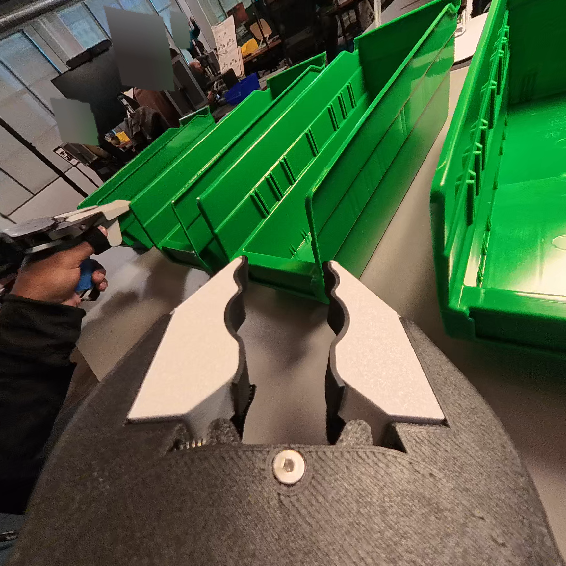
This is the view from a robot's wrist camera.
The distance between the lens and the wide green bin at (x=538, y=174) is 19.4 centimetres.
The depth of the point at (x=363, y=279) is 21.1 centimetres.
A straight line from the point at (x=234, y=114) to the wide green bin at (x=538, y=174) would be 33.5 centimetres long.
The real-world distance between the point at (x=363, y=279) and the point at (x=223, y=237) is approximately 11.7 centimetres.
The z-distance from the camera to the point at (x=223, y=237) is 21.5 centimetres.
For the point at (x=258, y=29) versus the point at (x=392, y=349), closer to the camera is the point at (x=392, y=349).
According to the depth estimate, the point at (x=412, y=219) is 22.5 centimetres from the camera.
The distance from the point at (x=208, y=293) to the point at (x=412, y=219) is 19.5 centimetres.
